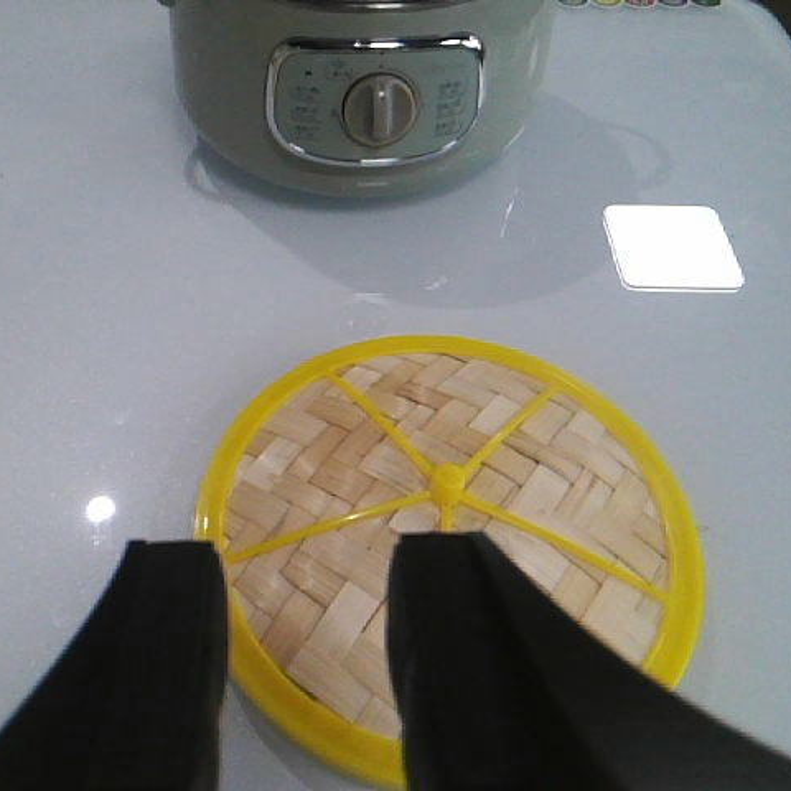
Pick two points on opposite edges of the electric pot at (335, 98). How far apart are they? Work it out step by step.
Real size ≈ 21.9 cm
Opposite edges: (180, 98), (533, 98)
Apparent size = 533 − 180 = 353 px
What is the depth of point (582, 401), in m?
0.396
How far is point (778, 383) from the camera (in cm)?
43.2
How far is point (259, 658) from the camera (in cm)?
31.6
